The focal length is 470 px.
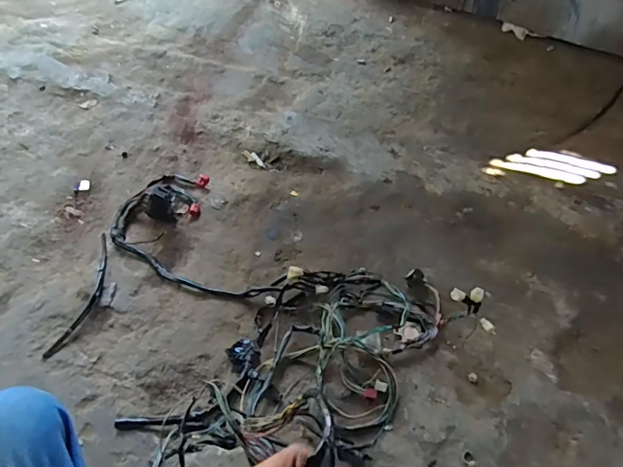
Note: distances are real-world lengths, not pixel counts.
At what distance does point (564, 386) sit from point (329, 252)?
1.679ft

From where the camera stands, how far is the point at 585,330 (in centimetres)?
94.1

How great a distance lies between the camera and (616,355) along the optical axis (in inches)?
35.81

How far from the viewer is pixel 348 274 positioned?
0.988 metres

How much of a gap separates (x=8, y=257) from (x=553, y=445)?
42.70 inches

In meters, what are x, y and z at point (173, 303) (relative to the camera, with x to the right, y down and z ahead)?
(-0.271, 0.138, 0.932)

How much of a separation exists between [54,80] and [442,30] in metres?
1.211

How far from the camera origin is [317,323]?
92.6 cm

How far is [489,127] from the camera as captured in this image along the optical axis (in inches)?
51.63

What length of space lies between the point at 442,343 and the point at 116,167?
85.0 centimetres

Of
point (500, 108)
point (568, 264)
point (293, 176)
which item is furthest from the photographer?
point (500, 108)

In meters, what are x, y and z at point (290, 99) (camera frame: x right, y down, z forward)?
(-0.059, -0.382, 1.354)

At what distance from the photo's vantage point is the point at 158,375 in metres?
0.840

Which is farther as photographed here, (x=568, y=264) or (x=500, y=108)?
(x=500, y=108)

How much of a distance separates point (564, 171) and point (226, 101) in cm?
92.1

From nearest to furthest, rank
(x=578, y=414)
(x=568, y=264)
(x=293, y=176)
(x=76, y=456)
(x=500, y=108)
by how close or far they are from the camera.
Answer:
(x=76, y=456)
(x=578, y=414)
(x=568, y=264)
(x=293, y=176)
(x=500, y=108)

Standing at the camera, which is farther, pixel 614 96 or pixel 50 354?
pixel 614 96

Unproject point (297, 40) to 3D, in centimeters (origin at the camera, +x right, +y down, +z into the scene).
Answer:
(-4.7, -63.4, 155.8)

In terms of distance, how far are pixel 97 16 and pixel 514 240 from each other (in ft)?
4.896

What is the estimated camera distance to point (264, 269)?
0.994 m

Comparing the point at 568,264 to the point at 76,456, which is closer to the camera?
the point at 76,456

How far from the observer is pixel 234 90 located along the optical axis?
1384mm

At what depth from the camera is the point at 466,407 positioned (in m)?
0.843
